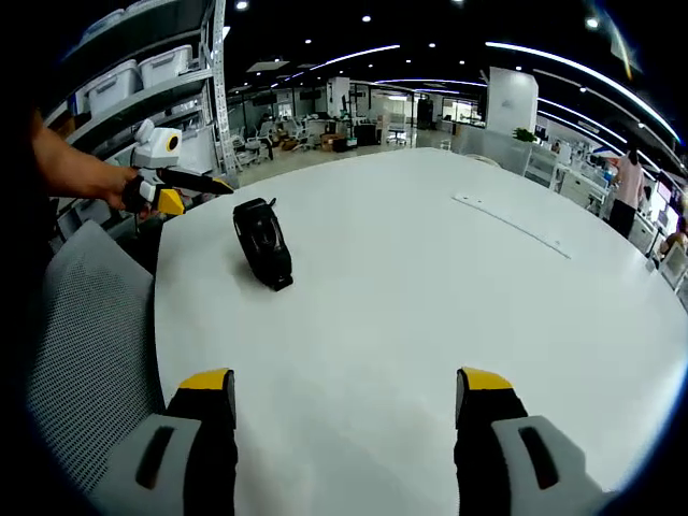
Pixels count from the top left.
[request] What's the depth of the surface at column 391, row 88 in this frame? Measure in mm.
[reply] Approximately 4858 mm.
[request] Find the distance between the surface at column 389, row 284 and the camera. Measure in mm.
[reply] The camera is 253 mm from the surface at column 389, row 284.
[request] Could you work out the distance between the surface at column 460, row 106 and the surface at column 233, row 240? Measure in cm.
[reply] Around 684.9 cm, point to point.
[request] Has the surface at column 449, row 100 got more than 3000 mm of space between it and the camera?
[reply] Yes.
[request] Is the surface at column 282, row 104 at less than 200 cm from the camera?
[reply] No.
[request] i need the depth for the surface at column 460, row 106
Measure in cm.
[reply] Maybe 451.9 cm.
